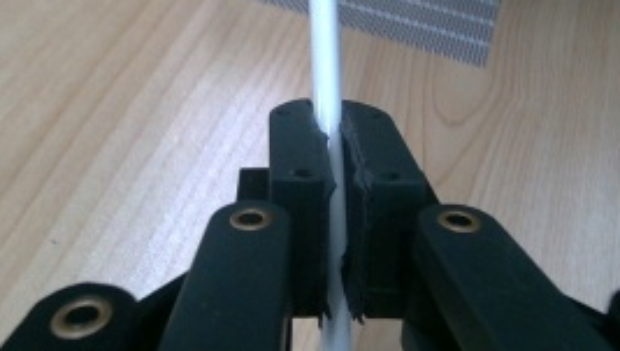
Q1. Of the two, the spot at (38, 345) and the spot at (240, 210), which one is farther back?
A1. The spot at (240, 210).

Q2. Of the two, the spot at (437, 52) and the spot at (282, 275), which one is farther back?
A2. The spot at (437, 52).

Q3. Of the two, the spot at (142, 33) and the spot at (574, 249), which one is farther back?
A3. The spot at (142, 33).

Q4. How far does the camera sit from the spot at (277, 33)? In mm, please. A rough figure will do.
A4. ~201 mm.

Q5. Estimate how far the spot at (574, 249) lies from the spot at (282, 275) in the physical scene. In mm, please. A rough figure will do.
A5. ~134 mm.

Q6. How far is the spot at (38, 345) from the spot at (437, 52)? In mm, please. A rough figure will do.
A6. ~180 mm.

